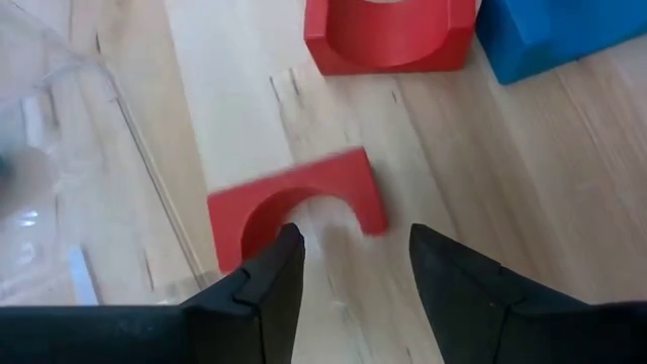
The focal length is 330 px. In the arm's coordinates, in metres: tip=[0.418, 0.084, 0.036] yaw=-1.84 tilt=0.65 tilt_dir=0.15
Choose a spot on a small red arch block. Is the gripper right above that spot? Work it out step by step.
Small red arch block: at (250, 207)
Spot straight below the gripper: (370, 246)
Gap right in the image ≈ -0.036 m
Gap up in the image ≈ 0.013 m
Image right, in the arm's axes = (cos(yaw), sin(yaw)) = (cos(-1.84), sin(-1.84)) = (-0.266, -0.964)
Image up, in the arm's axes = (-sin(yaw), cos(yaw)) = (0.964, -0.266)
Move = gap right · image right + gap up · image up = -0.036 · (-0.266, -0.964) + 0.013 · (0.964, -0.266) = (0.022, 0.031) m
Target = tip + move = (0.418, 0.084) + (0.022, 0.031) = (0.440, 0.115) m
Distance to move = √(0.022² + 0.031²) = 0.038 m
Lined up (within 0.02 m)? 0.038 ≥ 0.02, so no
